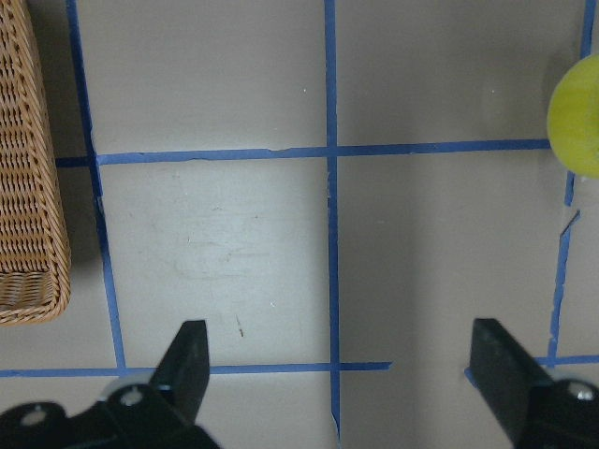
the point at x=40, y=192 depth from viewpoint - 37 centimetres
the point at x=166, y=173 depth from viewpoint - 43 centimetres
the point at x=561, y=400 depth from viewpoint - 10 centimetres
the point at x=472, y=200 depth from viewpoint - 44 centimetres
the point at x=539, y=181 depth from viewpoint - 43 centimetres
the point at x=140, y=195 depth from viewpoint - 44 centimetres
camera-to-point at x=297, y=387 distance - 49 centimetres
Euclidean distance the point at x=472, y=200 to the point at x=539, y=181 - 7 centimetres
